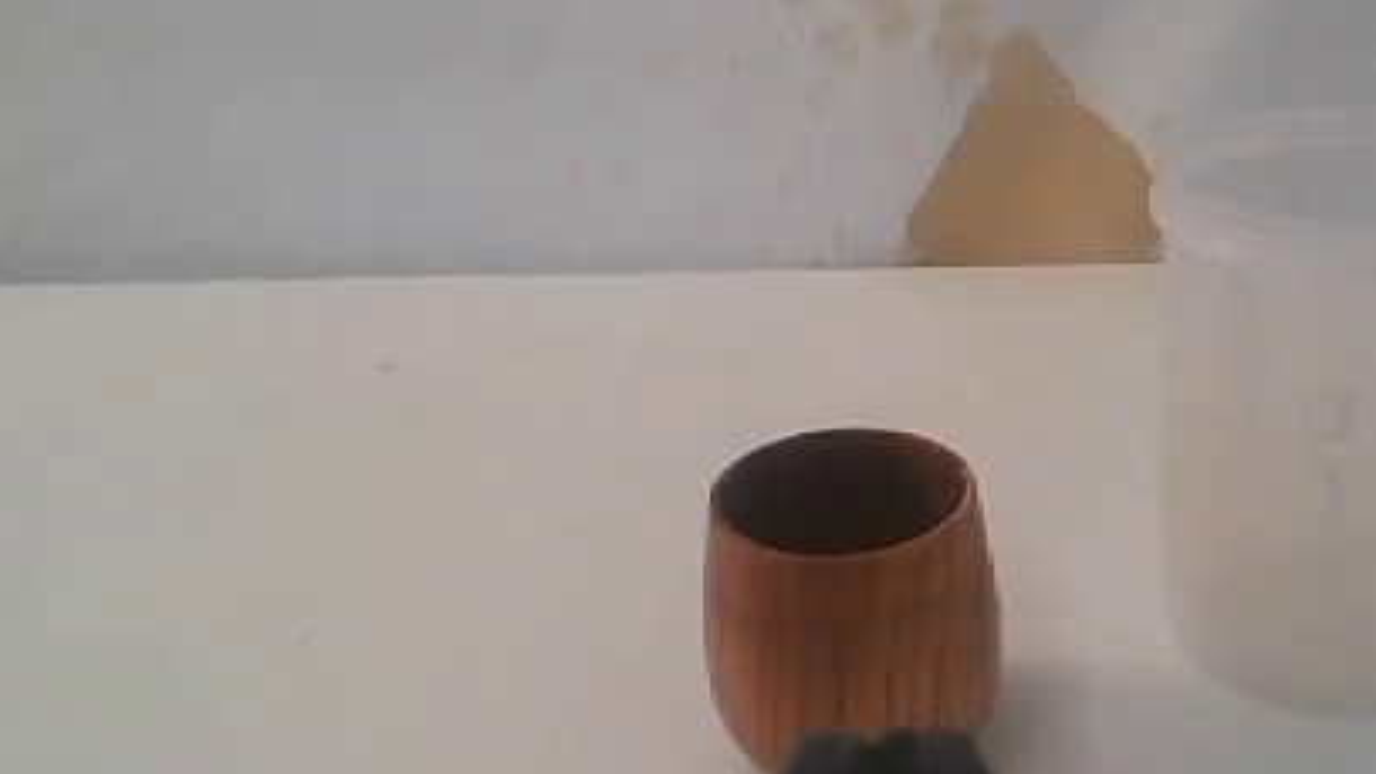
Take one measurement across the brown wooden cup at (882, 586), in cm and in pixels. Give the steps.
Real size ≈ 6.8 cm
Edges: (705, 617), (992, 567)
Size in pixels = √((992 − 705)² + (617 − 567)²) = 291 px
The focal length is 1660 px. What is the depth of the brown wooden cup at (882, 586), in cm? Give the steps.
Depth = focal length × real size / size in pixels = 1660 × 6.8 / 291 = 38.8 cm
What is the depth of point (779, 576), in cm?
37.0
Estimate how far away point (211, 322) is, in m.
0.731
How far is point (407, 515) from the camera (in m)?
0.567
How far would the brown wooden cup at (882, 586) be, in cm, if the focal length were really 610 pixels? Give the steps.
Depth = focal length × real size / size in pixels = 610 × 6.8 / 291 = 14.3 cm
